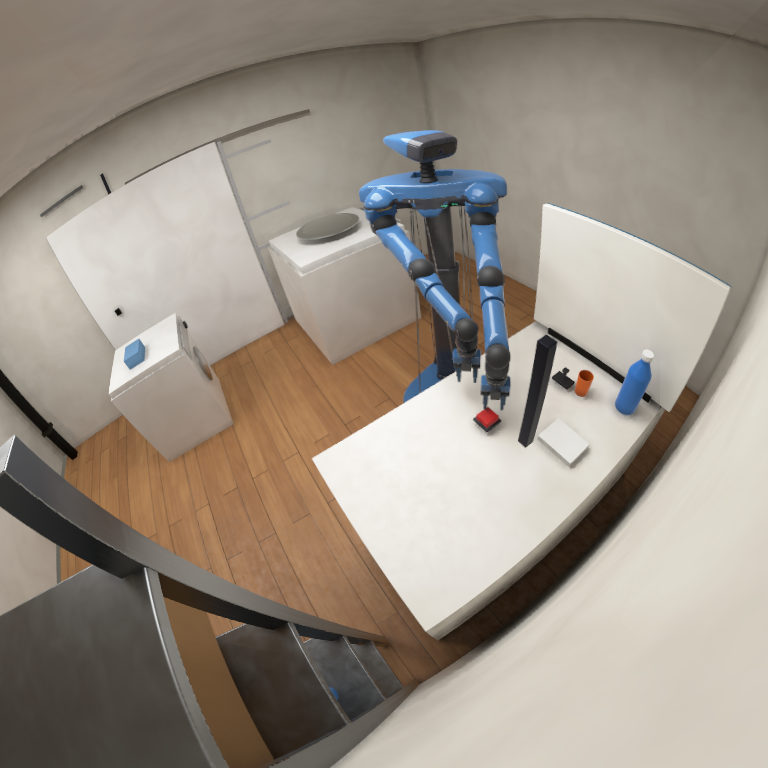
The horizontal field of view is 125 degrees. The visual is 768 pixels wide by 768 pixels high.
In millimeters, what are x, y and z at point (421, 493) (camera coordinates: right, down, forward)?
(116, 340, 1051)

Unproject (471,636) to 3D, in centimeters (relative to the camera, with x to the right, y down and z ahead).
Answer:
(44.1, 127.2, 141.5)

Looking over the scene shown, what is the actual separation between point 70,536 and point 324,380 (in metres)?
2.69

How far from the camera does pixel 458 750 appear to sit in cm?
14.0

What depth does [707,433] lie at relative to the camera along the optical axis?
1.482ft

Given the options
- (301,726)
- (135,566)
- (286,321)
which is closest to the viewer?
(135,566)

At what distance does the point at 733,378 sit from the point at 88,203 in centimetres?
379.7

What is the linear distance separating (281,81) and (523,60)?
2.04 m

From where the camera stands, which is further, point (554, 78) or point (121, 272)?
point (121, 272)

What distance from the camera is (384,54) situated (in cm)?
238.1

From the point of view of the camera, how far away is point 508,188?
283.2 cm

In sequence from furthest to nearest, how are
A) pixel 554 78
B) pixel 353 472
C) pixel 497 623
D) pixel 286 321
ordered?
pixel 286 321 → pixel 554 78 → pixel 497 623 → pixel 353 472

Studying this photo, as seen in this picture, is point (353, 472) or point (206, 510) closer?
point (353, 472)

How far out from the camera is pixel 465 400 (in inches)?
50.18

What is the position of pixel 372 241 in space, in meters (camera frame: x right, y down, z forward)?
(-0.088, -1.091, 2.540)

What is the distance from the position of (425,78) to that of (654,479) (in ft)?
13.09

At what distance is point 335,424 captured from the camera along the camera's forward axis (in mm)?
2541

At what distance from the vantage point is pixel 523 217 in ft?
9.49

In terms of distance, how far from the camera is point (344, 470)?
1157 mm

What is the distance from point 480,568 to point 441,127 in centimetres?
391.2

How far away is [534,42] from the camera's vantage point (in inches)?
62.31

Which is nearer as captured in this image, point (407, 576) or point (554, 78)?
point (407, 576)

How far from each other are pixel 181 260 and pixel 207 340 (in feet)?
2.85
